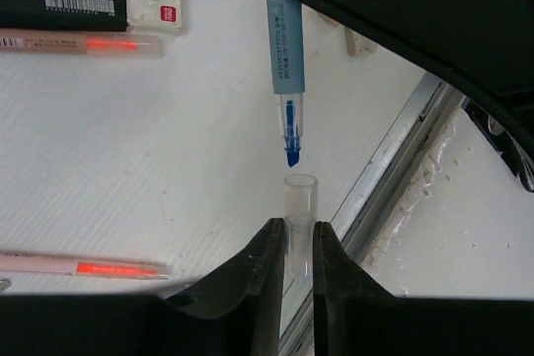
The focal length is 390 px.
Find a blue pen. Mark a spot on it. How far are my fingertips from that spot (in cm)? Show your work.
Where the fingertips would meet: pixel (297, 228), depth ≈ 14.9 cm
Blue pen: pixel (283, 13), depth ≈ 11.8 cm
Forward = object depth - fingertip depth = 11.8 - 14.9 = -3.1 cm
Right of the fingertips ≈ -0.3 cm
Down from the fingertips ≈ -7.0 cm
Straight-line distance = sqrt(forward^2 + right^2 + down^2) = sqrt((-3.1)^2 + (-0.3)^2 + (-7.0)^2) = 7.7 cm
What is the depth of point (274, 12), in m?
0.119
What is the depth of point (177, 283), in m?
0.261
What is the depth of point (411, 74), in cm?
33.6
